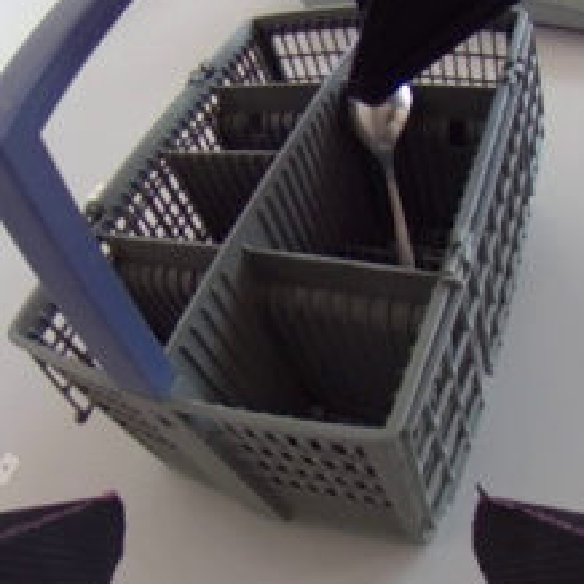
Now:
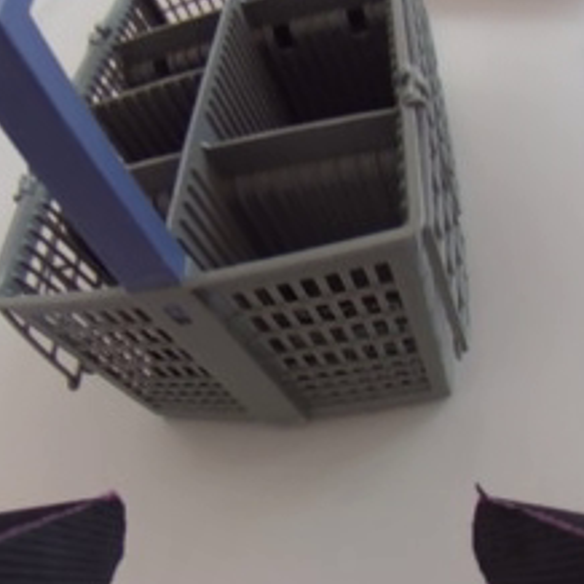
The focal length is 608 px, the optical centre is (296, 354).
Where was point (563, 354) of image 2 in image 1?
out of view
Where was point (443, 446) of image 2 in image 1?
[529, 465]
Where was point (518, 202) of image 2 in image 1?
out of view
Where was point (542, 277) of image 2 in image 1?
out of view
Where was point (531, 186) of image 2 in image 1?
out of view
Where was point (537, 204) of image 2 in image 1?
out of view
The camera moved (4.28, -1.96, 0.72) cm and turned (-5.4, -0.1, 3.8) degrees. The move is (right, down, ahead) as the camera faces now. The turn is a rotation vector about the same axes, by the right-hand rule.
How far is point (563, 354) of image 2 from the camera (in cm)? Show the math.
Same point in image 1: out of view, so can't triangulate
Depth ≈ 24.0 cm
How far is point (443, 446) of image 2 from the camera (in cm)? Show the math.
Same point in image 1: (529, 465)
Lens distortion: too large to triangulate
Depth ≈ 24.1 cm
